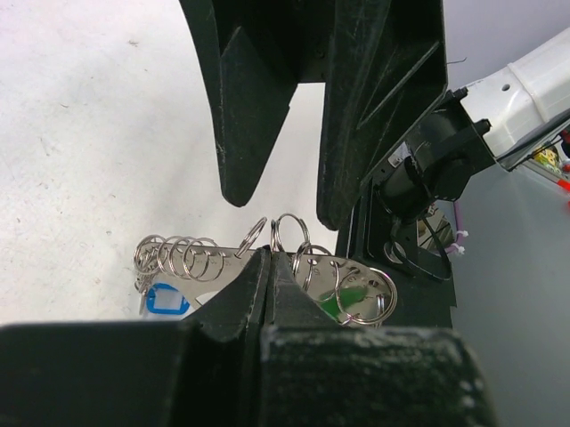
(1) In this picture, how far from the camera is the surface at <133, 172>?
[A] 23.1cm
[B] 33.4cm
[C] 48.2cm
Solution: [B]
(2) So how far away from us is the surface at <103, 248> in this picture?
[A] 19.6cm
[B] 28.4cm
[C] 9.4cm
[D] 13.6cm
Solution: [B]
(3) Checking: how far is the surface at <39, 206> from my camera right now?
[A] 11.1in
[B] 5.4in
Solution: [A]
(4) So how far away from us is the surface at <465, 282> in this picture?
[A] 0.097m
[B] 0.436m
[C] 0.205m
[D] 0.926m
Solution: [B]
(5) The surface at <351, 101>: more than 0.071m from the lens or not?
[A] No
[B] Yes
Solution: [B]
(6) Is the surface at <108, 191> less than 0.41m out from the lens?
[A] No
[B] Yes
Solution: [B]
